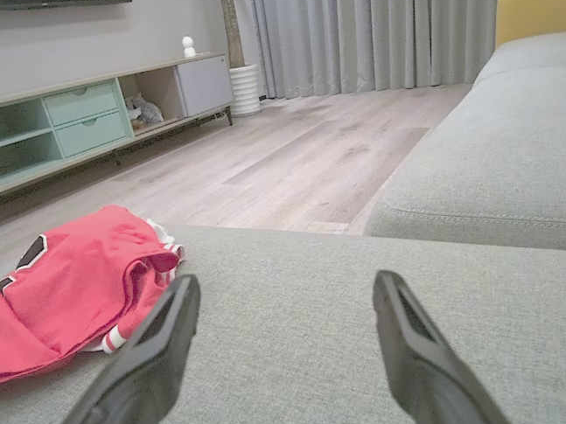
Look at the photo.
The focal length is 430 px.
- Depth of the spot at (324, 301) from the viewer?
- The depth is 12.5 in.
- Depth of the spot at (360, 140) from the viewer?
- The depth is 89.4 in.
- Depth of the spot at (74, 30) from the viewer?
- The depth is 97.9 in.
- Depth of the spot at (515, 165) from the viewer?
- The depth is 23.0 in.
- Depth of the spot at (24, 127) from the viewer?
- The depth is 83.0 in.
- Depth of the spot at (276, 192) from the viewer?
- The depth is 67.5 in.
